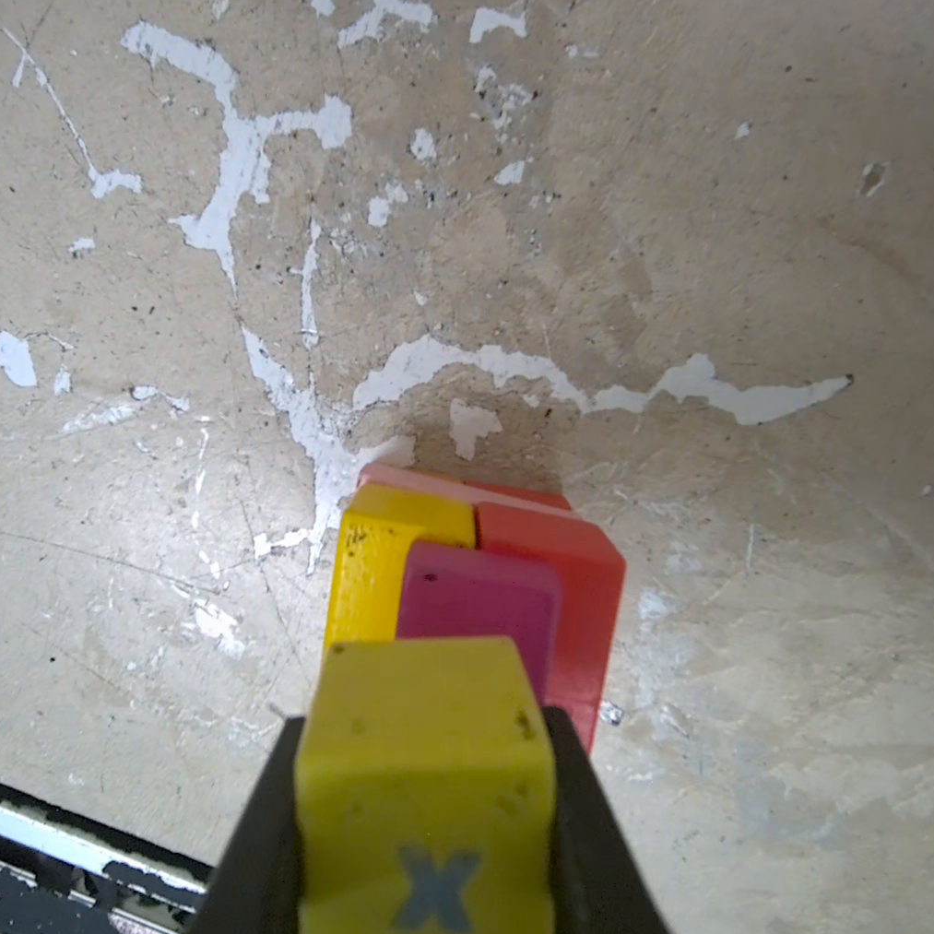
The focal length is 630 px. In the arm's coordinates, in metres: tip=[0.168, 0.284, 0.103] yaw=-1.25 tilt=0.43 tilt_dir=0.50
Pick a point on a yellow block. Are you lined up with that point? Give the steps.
Yellow block: pixel (419, 808)
Going straight down, the gripper lands at: (401, 758)
Offset right in the picture ≈ 0.004 m
Offset up in the picture ≈ 0.008 m (measured parallel to the ground, though from here the point appears below the landing spot)
Picture right, in the arm's axes = (cos(yaw), sin(yaw)) = (cos(-1.25), sin(-1.25)) = (0.315, -0.949)
Picture up, in the arm's axes = (-sin(yaw), cos(yaw)) = (0.949, 0.315)
Move = offset right * picture right + offset up * picture up = 0.004 * (0.315, -0.949) + 0.008 * (0.949, 0.315) = (0.009, -0.001) m
Target = tip + move = (0.168, 0.284) + (0.009, -0.001) = (0.177, 0.283) m
Distance to move = sqrt(0.009^2 + (-0.001)^2) = 0.009 m
Lined up (within 0.02 m)? 0.009 < 0.02, so yes
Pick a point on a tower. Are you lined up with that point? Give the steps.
Tower: pixel (481, 598)
Going straight down, the gripper lands at: (401, 758)
Offset right in the picture ≈ 0.013 m
Offset up in the picture ≈ 0.015 m
Picture right, in the arm's axes = (cos(yaw), sin(yaw)) = (cos(-1.25), sin(-1.25)) = (0.315, -0.949)
Picture up, in the arm's axes = (-sin(yaw), cos(yaw)) = (0.949, 0.315)
Move = offset right * picture right + offset up * picture up = 0.013 * (0.315, -0.949) + 0.015 * (0.949, 0.315) = (0.018, -0.008) m
Target = tip + move = (0.168, 0.284) + (0.018, -0.008) = (0.186, 0.276) m
Distance to move = sqrt(0.018^2 + (-0.008)^2) = 0.01970 m
Lined up (within 0.02 m)? 0.01970 < 0.02, so yes
